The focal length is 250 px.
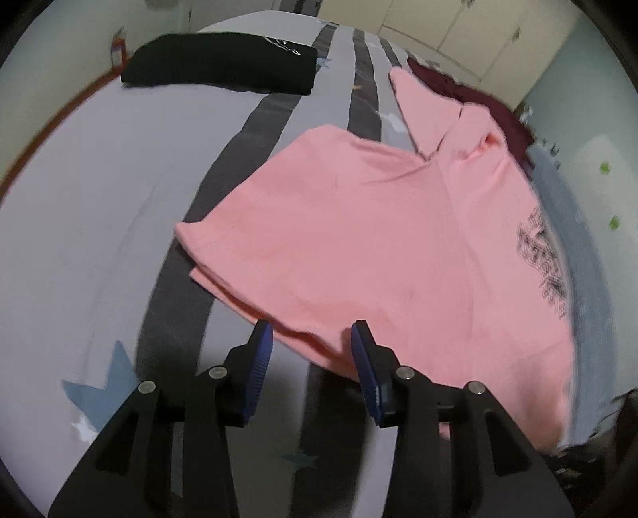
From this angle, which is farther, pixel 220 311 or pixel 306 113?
pixel 306 113

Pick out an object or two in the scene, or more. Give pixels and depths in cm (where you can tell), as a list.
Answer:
- striped grey bed [99, 191]
- pink T-shirt [379, 238]: 16.6 cm
- folded black garment [223, 67]: 21.9 cm
- dark maroon garment [500, 106]

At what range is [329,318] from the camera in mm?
134

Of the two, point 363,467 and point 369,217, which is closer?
point 363,467

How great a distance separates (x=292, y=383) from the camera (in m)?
0.124

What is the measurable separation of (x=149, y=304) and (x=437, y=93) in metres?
0.679

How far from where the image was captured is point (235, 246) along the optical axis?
5.49 inches

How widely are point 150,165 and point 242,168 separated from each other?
0.267ft

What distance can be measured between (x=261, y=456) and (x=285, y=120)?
0.277 meters

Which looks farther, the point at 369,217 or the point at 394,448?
the point at 369,217

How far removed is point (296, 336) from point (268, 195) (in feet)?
0.307

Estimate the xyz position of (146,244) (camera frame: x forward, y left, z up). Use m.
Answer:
(0.135, 0.109, 0.010)

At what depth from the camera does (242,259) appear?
0.449ft

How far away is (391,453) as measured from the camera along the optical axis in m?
0.115

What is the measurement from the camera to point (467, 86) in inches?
19.33

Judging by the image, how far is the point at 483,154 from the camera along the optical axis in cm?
32.2

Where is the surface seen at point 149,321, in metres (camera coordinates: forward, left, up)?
(0.116, 0.094, -0.035)

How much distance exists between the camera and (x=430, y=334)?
0.144m
